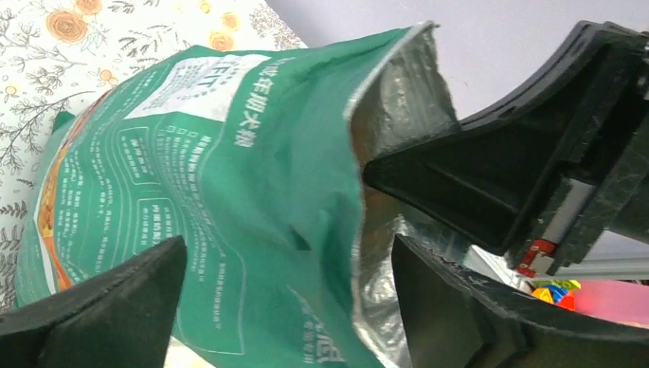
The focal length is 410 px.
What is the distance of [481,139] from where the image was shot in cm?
19.3

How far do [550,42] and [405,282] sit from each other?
470 mm

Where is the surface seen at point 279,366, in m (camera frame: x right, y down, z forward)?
(-0.021, 0.084, 0.183)

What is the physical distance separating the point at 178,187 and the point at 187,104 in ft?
0.138

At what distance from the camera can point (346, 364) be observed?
0.550 feet

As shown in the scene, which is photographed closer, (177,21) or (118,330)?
(118,330)

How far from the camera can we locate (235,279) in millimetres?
185

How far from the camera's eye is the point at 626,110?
15.8 centimetres

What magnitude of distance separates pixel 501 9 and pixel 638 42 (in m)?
0.381

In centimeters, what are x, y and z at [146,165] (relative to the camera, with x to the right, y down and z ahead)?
(-9.1, -0.9, 20.2)

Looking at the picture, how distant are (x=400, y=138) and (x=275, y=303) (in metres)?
0.104

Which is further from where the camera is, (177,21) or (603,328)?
(177,21)

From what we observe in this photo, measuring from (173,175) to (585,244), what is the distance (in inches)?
7.09

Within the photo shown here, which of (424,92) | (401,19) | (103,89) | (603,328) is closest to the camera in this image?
(603,328)

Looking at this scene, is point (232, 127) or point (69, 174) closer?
point (232, 127)

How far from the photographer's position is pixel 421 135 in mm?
210

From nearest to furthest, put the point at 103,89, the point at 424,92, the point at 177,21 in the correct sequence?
the point at 424,92 → the point at 103,89 → the point at 177,21

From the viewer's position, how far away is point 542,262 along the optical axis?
185 mm

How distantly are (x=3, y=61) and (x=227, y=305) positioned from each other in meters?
0.391

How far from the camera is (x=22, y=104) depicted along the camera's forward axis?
39.2cm

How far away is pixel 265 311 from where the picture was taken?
0.594 ft

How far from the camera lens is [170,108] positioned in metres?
0.200

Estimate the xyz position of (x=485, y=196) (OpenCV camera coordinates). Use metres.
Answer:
(0.077, 0.006, 0.200)
